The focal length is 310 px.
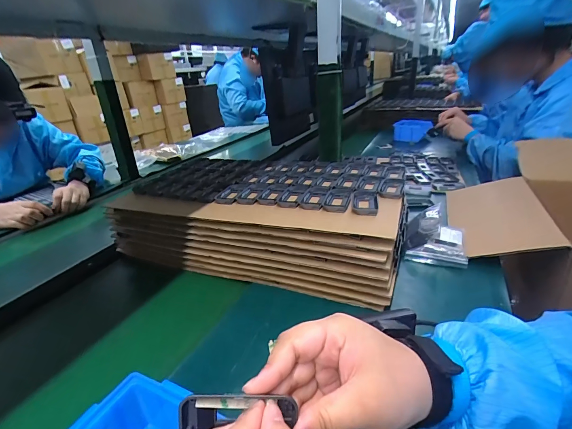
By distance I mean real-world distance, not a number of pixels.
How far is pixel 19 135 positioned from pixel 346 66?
1.39 m

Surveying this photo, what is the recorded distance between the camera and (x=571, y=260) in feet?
1.47

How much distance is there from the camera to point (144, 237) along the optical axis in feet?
1.87

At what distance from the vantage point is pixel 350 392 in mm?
207

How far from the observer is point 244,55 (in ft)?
7.94

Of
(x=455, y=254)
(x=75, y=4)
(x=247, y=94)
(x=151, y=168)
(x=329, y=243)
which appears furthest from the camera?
(x=247, y=94)

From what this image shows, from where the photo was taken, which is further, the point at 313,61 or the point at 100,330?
the point at 313,61

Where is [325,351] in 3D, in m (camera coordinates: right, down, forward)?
(0.028, 0.098, 0.226)

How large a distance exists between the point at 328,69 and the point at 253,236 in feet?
1.21

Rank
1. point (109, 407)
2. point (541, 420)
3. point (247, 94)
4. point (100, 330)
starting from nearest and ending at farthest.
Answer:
point (541, 420), point (109, 407), point (100, 330), point (247, 94)

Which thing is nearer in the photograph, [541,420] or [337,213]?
[541,420]

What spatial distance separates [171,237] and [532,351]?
0.49 m

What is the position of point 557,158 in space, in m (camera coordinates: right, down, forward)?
(0.604, -0.124, 0.701)

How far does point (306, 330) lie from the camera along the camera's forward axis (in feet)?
0.74

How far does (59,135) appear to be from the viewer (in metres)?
1.06

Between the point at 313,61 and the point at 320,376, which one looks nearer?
the point at 320,376

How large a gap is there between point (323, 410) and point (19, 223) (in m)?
0.86

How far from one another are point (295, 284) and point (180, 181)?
0.34 m

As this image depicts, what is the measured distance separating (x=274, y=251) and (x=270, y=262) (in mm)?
22

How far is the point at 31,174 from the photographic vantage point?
3.360 feet

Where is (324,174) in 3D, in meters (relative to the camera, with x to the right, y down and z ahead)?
(0.075, -0.078, 0.615)

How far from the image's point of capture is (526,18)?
0.81m

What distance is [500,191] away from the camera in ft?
2.30
